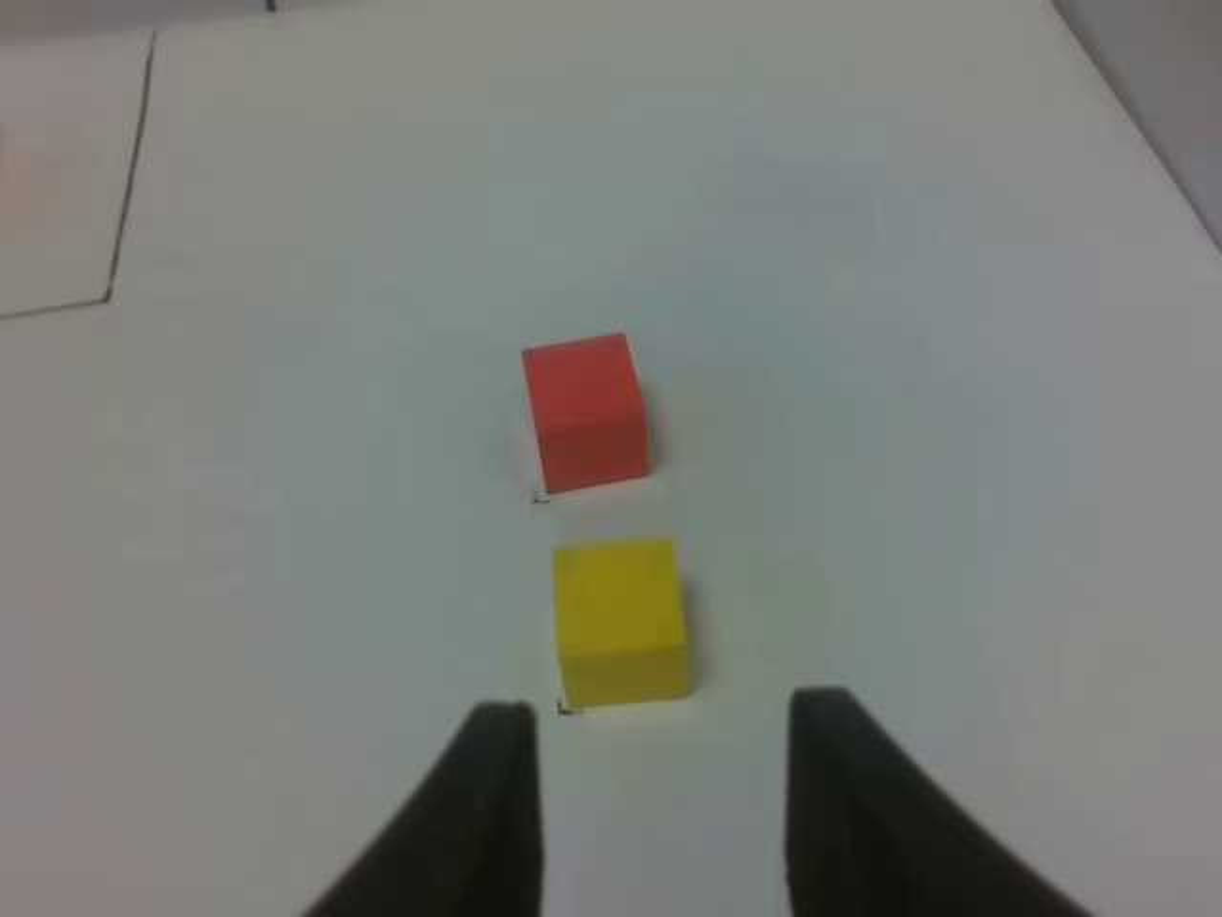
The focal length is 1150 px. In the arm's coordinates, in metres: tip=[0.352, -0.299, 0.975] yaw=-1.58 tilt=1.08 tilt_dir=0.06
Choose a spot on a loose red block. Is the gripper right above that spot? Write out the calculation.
Loose red block: pixel (587, 409)
Going straight down, the gripper lands: below the image
Gap right in the image ≈ -0.036 m
Gap up in the image ≈ 0.226 m
Image right, in the arm's axes = (cos(yaw), sin(yaw)) = (cos(-1.58), sin(-1.58)) = (-0.009, -1.000)
Image up, in the arm's axes = (-sin(yaw), cos(yaw)) = (1.000, -0.009)
Move = gap right * image right + gap up * image up = -0.036 * (-0.009, -1.000) + 0.226 * (1.000, -0.009) = (0.226, 0.034) m
New position = tip + move = (0.352, -0.299) + (0.226, 0.034) = (0.578, -0.265) m
Length of the move = sqrt(0.226^2 + 0.034^2) = 0.229 m
Lined up (within 0.02 m)? 0.229 >= 0.02, so no
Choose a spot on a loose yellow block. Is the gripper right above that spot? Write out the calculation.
Loose yellow block: pixel (621, 619)
Going straight down, the gripper lands: below the image
Gap right in the image ≈ -0.026 m
Gap up in the image ≈ 0.139 m
Image right, in the arm's axes = (cos(yaw), sin(yaw)) = (cos(-1.58), sin(-1.58)) = (-0.009, -1.000)
Image up, in the arm's axes = (-sin(yaw), cos(yaw)) = (1.000, -0.009)
Move = gap right * image right + gap up * image up = -0.026 * (-0.009, -1.000) + 0.139 * (1.000, -0.009) = (0.139, 0.025) m
New position = tip + move = (0.352, -0.299) + (0.139, 0.025) = (0.491, -0.274) m
Length of the move = sqrt(0.139^2 + 0.025^2) = 0.141 m
Lined up (within 0.02 m)? 0.141 >= 0.02, so no
